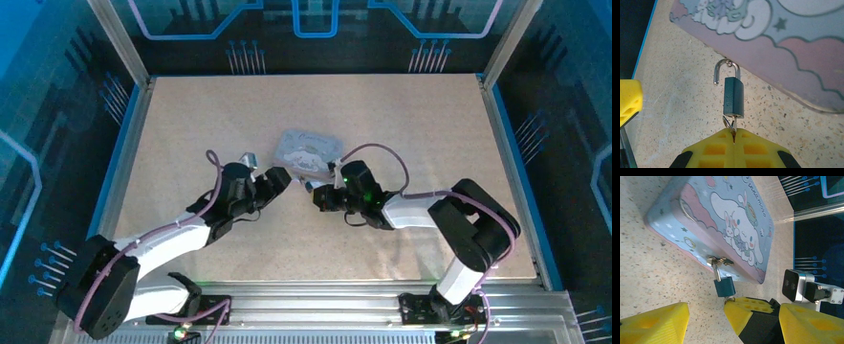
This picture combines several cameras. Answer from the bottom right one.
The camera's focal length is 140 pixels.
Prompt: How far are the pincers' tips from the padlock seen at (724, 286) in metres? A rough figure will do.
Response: Approximately 0.08 meters.

